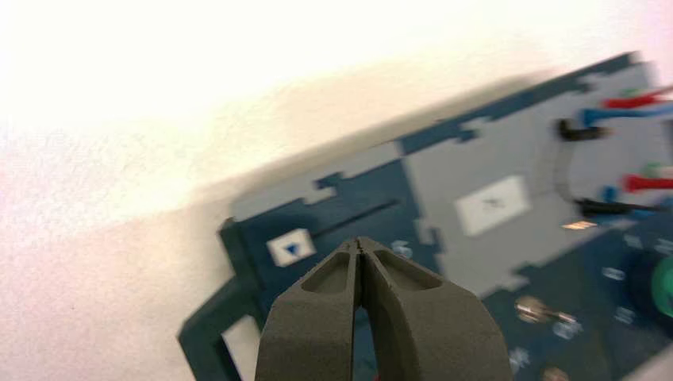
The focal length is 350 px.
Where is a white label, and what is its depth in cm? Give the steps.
Position in the image: (491, 205)
Opposite edges: (485, 186), (501, 222)
Span in the image = sqrt((501 - 485)^2 + (222 - 186)^2) = 39 px
True span ≈ 2.6 cm
Depth = focal length * true span / span in the image = 350 * 2.6 / 39 = 23.3 cm
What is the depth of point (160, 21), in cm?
24.5
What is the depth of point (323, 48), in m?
0.28
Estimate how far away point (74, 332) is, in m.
0.23
